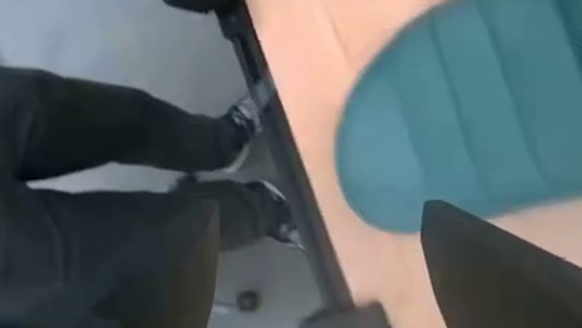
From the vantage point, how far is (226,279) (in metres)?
1.429

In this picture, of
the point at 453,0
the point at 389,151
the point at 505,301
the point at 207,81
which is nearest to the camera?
the point at 505,301

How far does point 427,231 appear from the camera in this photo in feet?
0.342

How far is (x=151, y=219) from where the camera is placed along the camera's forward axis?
88.2 centimetres

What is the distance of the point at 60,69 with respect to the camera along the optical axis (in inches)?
72.52

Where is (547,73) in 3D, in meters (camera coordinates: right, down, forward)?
(0.092, -0.032, 0.171)

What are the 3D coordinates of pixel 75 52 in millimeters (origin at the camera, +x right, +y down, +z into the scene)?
(-823, -423, 1779)

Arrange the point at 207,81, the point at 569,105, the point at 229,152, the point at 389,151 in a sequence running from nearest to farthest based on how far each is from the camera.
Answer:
the point at 569,105
the point at 389,151
the point at 229,152
the point at 207,81

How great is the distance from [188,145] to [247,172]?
31.0cm

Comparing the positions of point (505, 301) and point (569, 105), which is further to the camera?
point (569, 105)

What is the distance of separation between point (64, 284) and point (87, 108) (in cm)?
27.4

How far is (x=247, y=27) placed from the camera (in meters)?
0.317

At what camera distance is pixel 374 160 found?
239 mm

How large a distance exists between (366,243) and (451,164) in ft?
0.317

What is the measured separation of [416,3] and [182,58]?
4.285 ft

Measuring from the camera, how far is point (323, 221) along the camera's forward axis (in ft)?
0.996

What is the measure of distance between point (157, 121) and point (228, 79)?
0.478 meters

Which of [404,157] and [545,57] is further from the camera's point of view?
[404,157]

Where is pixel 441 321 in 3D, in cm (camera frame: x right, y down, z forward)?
(8.2, 8.5, 26.7)

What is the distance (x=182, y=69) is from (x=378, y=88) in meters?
1.329

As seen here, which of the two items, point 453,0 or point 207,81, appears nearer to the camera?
point 453,0

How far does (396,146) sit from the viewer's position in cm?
22.6

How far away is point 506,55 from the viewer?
0.181 m
